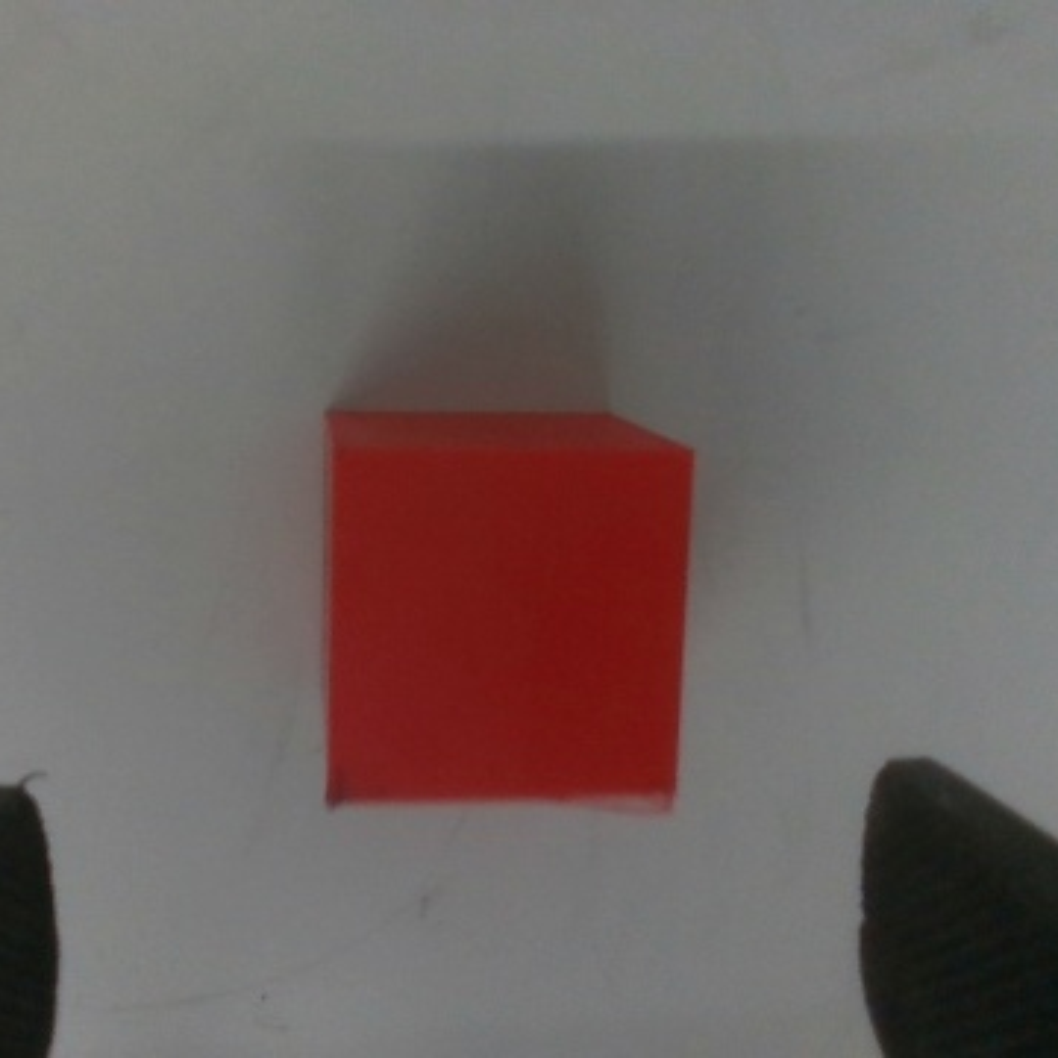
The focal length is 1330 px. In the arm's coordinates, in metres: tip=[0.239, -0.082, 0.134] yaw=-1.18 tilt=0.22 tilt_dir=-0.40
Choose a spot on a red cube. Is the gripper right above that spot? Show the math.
Red cube: pixel (504, 603)
Where the gripper would land: (381, 689)
Offset right in the image ≈ 0.016 m
Offset up in the image ≈ 0.010 m
Image right, in the arm's axes = (cos(yaw), sin(yaw)) = (cos(-1.18), sin(-1.18)) = (0.381, -0.925)
Image up, in the arm's axes = (-sin(yaw), cos(yaw)) = (0.925, 0.381)
Move = offset right * image right + offset up * image up = 0.016 * (0.381, -0.925) + 0.010 * (0.925, 0.381) = (0.015, -0.011) m
Goal = tip + move = (0.239, -0.082) + (0.015, -0.011) = (0.254, -0.093) m
Distance to move = sqrt(0.015^2 + (-0.011)^2) = 0.019 m
Lined up (within 0.02 m)? 0.019 < 0.02, so yes
